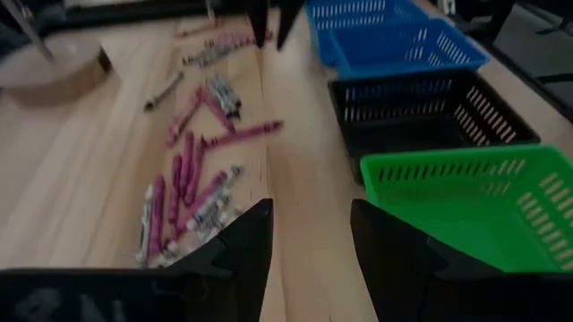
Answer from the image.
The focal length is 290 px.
To come at the grey crayon at [154, 101] from its side facing away from the gripper, should you approach it from its right or left, in the camera's view?

Left

Are both of these false from the camera's view: 'the grey crayon at [154, 101] is left of the gripper' and 'the gripper is right of the grey crayon at [154, 101]'?

No

